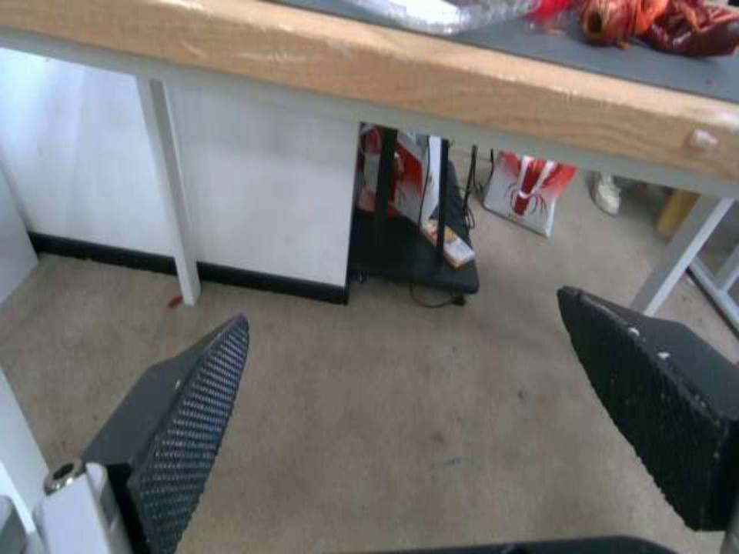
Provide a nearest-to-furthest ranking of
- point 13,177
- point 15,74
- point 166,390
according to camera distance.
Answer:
point 166,390 < point 15,74 < point 13,177

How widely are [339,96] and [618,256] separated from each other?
1.708m

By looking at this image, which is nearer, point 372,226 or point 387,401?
point 387,401

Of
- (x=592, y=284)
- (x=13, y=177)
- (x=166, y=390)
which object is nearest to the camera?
(x=166, y=390)

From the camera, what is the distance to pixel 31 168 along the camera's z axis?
932 millimetres

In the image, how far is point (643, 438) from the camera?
0.085m

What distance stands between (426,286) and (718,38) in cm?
90.7

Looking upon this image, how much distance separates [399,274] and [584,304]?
1032mm

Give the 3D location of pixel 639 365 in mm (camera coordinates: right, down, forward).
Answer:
(59, 13, 83)

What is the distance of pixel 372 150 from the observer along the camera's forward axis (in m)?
1.110

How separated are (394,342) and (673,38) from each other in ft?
2.774

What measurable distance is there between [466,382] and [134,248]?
97.6 centimetres

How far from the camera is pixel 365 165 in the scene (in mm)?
1165

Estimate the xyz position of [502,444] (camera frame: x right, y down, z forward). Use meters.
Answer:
(0.313, 0.291, 0.913)

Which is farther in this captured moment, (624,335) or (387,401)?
(387,401)

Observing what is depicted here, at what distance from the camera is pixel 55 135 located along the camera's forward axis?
889mm

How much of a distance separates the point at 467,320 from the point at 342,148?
56.3 cm

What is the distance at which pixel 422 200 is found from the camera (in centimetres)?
115.0

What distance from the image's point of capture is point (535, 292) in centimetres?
130.7

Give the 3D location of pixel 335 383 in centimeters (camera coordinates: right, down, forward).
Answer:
(-9.7, 18.6, 94.3)

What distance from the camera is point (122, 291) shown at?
1.020 m

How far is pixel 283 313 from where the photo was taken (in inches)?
41.75

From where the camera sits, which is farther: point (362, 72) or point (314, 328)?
point (314, 328)
